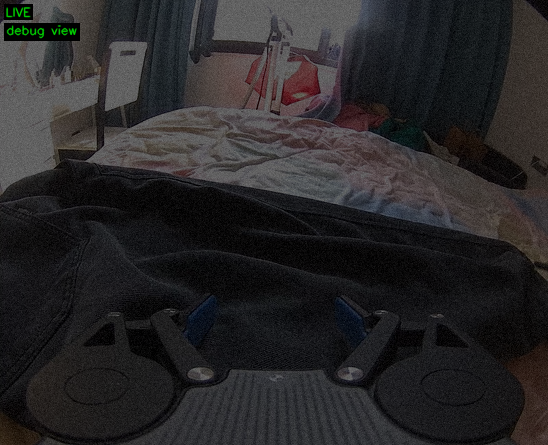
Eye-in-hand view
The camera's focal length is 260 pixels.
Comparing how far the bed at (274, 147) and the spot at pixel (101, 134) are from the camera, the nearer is the bed at (274, 147).
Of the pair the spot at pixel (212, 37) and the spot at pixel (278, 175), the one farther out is the spot at pixel (212, 37).
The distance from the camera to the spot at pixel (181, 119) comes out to 518 millimetres.
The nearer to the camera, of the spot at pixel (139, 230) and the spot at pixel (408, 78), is the spot at pixel (139, 230).
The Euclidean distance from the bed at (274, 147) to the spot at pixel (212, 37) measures 1684 millimetres.
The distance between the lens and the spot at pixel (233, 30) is 1432 millimetres.
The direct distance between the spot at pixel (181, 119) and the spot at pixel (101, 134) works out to 870 millimetres.
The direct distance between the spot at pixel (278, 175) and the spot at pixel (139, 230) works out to 254 millimetres.
